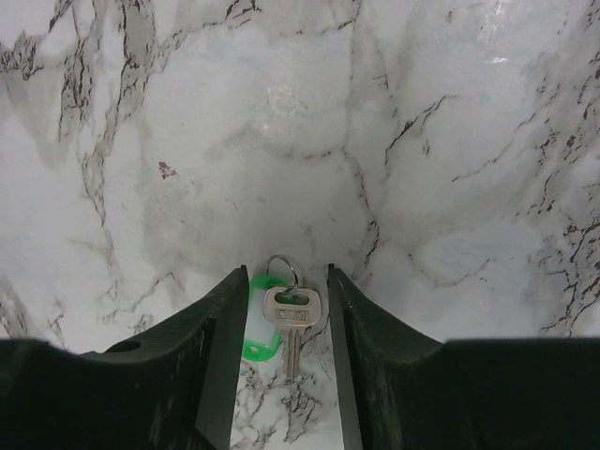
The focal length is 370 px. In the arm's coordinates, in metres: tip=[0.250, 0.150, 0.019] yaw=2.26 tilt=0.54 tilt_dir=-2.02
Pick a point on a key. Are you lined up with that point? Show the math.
Key: pixel (292, 319)
Spot straight below the gripper: (292, 267)
Offset right in the picture ≈ 0.001 m
Offset up in the picture ≈ -0.025 m
Picture right, in the arm's axes = (cos(yaw), sin(yaw)) = (cos(2.26), sin(2.26)) = (-0.636, 0.772)
Picture up, in the arm's axes = (-sin(yaw), cos(yaw)) = (-0.772, -0.636)
Move = offset right × picture right + offset up × picture up = 0.001 × (-0.636, 0.772) + (-0.025) × (-0.772, -0.636) = (0.019, 0.017) m
Goal = tip + move = (0.250, 0.150) + (0.019, 0.017) = (0.269, 0.167) m
Length of the move = √(0.019² + 0.017²) = 0.025 m
Lined up (within 0.02 m)? 0.025 ≥ 0.02, so no
